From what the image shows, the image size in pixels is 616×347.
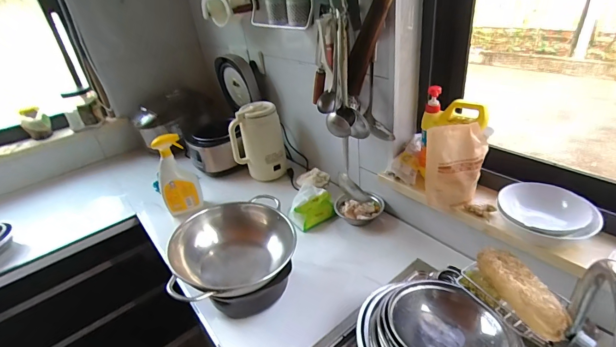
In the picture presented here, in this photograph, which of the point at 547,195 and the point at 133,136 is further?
the point at 133,136

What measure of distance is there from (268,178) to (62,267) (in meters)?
0.75

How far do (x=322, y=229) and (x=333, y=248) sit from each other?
0.07 meters

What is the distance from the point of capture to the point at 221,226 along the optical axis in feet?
2.71

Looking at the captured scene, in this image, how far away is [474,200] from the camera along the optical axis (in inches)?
32.28

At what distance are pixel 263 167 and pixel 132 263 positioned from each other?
63.2 centimetres

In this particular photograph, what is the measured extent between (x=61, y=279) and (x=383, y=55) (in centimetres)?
125.6

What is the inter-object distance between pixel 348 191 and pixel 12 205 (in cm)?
138.9

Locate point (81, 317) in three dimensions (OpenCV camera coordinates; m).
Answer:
(-0.842, 0.535, 1.270)

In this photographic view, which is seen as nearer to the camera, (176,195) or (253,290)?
(253,290)

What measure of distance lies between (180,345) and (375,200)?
4.004ft

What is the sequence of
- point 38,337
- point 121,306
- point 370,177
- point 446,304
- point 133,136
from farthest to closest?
point 133,136
point 121,306
point 38,337
point 370,177
point 446,304

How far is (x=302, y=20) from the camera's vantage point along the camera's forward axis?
2.842 feet

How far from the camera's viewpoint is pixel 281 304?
807 mm

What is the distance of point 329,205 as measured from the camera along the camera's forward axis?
3.469ft

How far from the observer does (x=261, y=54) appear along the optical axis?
127.8 centimetres

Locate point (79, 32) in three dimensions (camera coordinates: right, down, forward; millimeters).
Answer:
(-996, -616, 1488)

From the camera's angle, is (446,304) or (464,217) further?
(464,217)

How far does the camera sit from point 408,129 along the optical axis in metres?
0.95

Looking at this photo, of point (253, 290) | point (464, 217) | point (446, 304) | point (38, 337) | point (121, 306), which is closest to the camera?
point (446, 304)

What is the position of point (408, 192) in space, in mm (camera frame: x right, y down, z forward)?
(280, 52, 948)

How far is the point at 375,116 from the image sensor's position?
0.90 meters

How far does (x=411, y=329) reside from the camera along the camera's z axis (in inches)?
25.32
